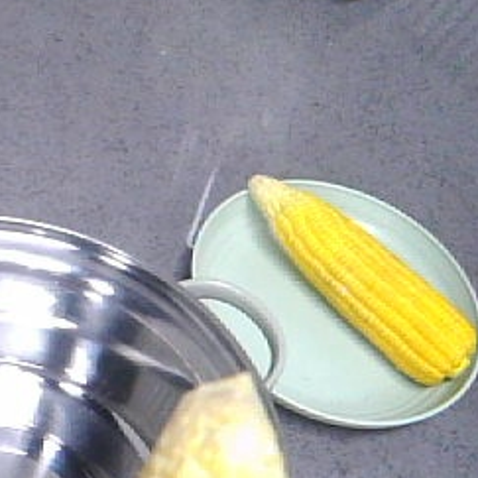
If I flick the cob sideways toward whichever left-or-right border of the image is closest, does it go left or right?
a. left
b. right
b
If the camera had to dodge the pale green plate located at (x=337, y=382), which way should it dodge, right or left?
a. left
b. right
a
